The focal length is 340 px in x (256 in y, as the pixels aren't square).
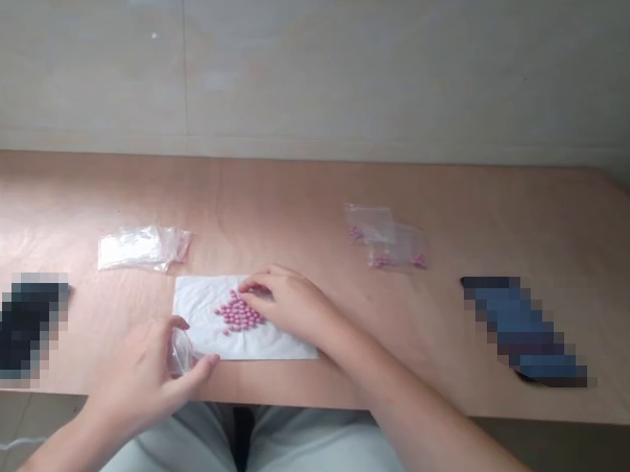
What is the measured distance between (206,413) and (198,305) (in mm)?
179

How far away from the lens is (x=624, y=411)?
20.24 inches

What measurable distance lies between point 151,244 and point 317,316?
0.27 m

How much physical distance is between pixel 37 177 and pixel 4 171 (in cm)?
6.6

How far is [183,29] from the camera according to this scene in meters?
0.39

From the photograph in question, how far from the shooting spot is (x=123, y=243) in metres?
0.46

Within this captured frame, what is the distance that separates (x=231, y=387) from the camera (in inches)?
15.72

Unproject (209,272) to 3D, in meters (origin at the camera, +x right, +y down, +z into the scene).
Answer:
(-0.150, 0.071, 0.477)

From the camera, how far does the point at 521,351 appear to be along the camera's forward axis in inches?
19.97

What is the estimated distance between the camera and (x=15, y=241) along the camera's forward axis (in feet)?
1.36

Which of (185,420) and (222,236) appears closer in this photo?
(185,420)

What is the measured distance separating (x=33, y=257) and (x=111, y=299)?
15.2 cm

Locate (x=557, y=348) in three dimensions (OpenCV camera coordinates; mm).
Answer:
(259, 166, 516)

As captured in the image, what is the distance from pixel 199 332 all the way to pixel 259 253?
0.17m

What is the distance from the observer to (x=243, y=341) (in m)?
0.43

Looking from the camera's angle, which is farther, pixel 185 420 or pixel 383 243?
pixel 383 243

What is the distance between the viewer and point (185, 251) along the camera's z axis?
481mm

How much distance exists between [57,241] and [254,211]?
32.1 centimetres

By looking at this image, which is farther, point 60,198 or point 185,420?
point 60,198

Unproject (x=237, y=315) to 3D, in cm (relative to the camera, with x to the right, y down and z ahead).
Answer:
(-10.2, 13.7, 44.8)

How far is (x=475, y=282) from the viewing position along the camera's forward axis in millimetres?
570
